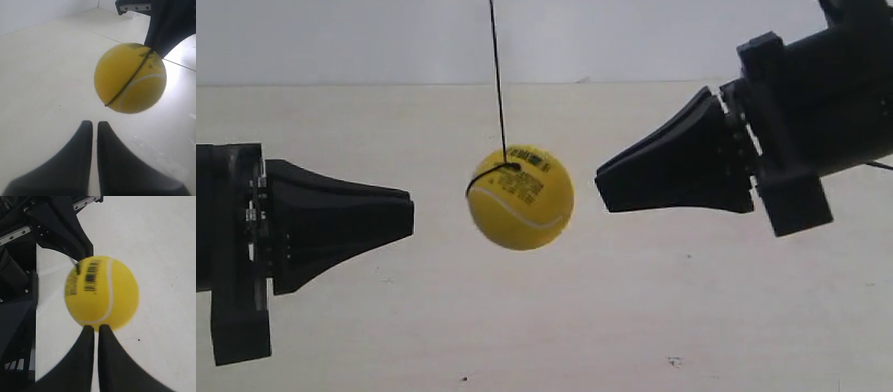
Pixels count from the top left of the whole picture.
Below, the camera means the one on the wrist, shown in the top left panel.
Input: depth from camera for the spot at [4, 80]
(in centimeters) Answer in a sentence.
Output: The depth of the spot at [4, 80] is 52.1 cm.
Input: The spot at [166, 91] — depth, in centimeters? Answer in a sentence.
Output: In camera coordinates, the spot at [166, 91] has a depth of 62.3 cm.
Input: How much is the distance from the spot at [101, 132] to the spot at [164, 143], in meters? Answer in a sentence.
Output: Going straight from the spot at [101, 132] to the spot at [164, 143] covers 0.391 m.
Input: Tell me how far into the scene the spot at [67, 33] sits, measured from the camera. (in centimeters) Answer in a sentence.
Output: The spot at [67, 33] has a depth from the camera of 83.9 cm.
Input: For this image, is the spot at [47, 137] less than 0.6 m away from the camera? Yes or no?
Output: Yes
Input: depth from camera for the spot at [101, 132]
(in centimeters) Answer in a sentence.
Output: The spot at [101, 132] lies at roughly 10.1 cm from the camera.
